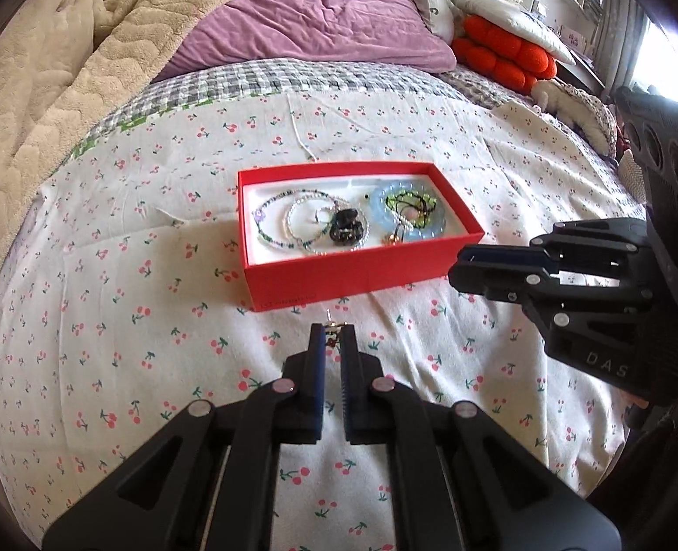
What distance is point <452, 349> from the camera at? roughly 19.3 cm
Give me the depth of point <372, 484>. roughly 13.4 cm
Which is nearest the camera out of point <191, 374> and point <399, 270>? point <191, 374>
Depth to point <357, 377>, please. roughly 8.7 cm
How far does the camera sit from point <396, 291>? roughly 21.2 cm
